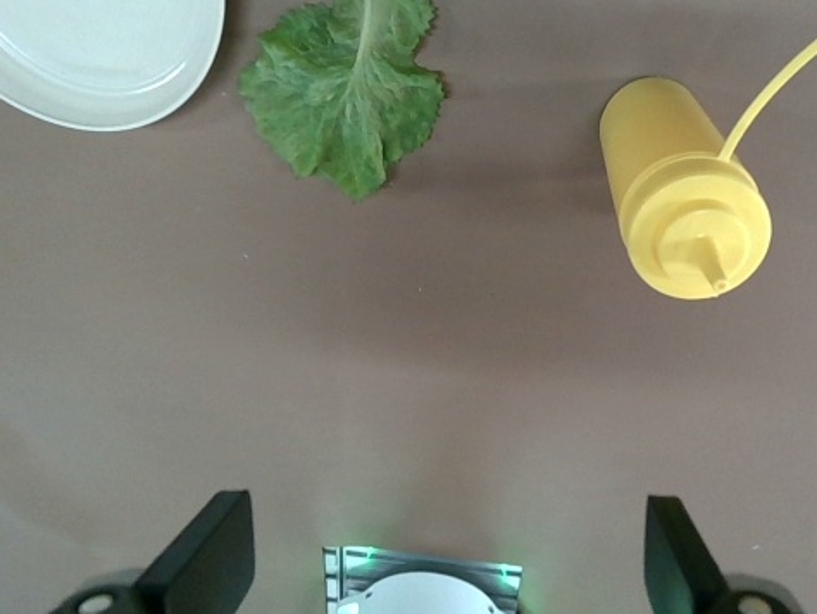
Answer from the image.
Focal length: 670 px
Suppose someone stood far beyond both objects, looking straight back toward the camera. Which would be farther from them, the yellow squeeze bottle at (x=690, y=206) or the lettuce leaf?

The yellow squeeze bottle.

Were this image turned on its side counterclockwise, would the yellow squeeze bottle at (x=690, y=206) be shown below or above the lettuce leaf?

Above.

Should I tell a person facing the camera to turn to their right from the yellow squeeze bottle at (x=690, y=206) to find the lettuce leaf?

Yes.

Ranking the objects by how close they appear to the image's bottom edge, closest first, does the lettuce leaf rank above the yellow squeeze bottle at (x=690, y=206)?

No.

